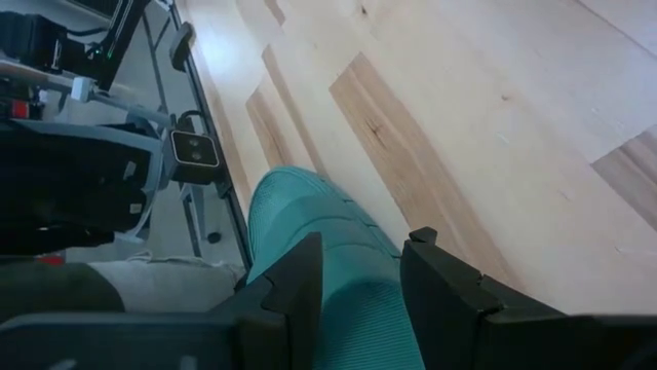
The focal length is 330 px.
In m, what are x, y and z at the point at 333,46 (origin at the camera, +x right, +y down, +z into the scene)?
(0.003, -0.112, 0.264)

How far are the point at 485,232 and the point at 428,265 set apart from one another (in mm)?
110

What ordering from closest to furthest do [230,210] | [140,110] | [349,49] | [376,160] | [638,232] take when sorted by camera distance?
[638,232] < [376,160] < [349,49] < [230,210] < [140,110]

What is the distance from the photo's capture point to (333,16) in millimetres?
268

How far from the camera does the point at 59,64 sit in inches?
24.20

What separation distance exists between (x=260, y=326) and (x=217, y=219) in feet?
6.14

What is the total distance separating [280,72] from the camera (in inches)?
12.03

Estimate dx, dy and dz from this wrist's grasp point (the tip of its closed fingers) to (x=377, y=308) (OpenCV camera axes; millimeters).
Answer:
(13, 40, 55)

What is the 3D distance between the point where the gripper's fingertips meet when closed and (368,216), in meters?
0.11

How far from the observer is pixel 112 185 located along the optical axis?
1.29 metres

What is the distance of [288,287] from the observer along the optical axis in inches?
2.69

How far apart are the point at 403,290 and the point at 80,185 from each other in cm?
143.7

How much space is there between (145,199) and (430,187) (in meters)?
1.44

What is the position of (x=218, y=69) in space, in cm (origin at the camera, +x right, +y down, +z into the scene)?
(-12.9, -13.8, 38.5)

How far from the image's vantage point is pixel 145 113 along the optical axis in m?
1.51

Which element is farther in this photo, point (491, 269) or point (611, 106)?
point (491, 269)

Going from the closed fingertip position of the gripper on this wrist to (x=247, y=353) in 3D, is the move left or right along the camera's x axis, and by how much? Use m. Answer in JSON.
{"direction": "left", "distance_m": 0.020}

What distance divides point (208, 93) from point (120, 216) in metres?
1.16

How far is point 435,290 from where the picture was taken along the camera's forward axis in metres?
0.08

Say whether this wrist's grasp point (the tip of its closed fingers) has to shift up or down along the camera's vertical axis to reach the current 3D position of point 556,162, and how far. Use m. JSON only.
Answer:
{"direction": "up", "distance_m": 0.031}

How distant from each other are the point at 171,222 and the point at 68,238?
886 millimetres

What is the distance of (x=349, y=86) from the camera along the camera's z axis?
0.25 metres

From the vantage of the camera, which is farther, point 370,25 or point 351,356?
point 370,25

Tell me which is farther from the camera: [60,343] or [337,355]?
[337,355]

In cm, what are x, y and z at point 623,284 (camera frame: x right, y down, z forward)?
(12.1, 3.9, 13.6)

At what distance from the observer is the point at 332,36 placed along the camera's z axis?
0.27m

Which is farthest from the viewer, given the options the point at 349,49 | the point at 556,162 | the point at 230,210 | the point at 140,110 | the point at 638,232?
the point at 140,110
